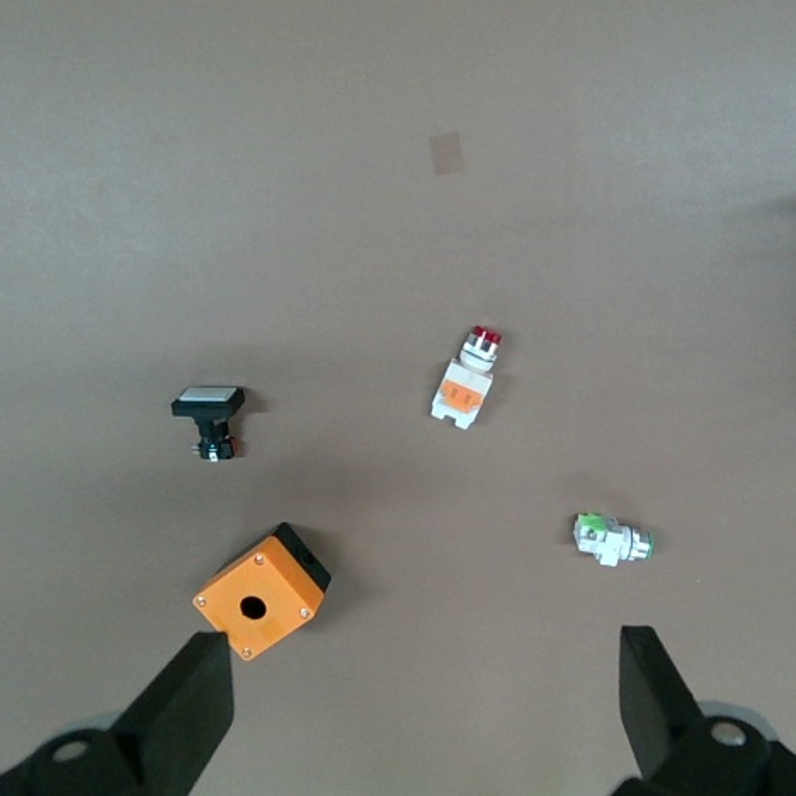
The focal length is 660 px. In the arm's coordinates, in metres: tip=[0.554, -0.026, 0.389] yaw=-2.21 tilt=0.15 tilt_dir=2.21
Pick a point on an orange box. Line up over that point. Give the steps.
Orange box: pixel (267, 592)
Where the gripper would land: (478, 365)
Gap right in the picture: about -0.170 m
Gap up in the picture: about -0.172 m
Picture right, in the arm's axes = (cos(yaw), sin(yaw)) = (cos(-2.21), sin(-2.21)) = (-0.597, -0.803)
Picture up, in the arm's axes = (-sin(yaw), cos(yaw)) = (0.803, -0.597)
Move = gap right * picture right + gap up * picture up = -0.170 * (-0.597, -0.803) + (-0.172) * (0.803, -0.597) = (-0.037, 0.239) m
Goal = tip + move = (0.554, -0.026) + (-0.037, 0.239) = (0.517, 0.213) m
Length of the move = sqrt((-0.037)^2 + 0.239^2) = 0.242 m
Already lined up (within 0.02 m)? 0.242 >= 0.02, so no
